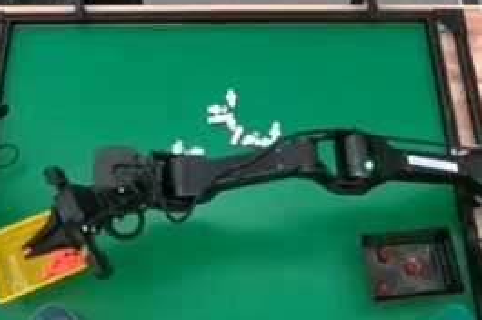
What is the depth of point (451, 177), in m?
0.87
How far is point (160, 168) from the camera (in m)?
0.81
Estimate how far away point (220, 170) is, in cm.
81.1
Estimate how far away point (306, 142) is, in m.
0.78
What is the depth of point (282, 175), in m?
0.80
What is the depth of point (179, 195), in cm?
80.7
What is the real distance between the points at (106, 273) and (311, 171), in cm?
30.6
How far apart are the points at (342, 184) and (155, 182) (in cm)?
25.6
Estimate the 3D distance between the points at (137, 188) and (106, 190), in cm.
7.5
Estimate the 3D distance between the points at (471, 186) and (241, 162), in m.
0.38
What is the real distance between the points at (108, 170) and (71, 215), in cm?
7.5
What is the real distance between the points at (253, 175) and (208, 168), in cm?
6.7
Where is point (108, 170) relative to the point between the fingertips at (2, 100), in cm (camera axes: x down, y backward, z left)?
8.9, 0.0, -13.7
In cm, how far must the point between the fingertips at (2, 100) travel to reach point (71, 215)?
17.3
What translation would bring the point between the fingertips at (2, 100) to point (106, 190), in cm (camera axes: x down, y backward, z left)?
12.6, -6.7, -12.2
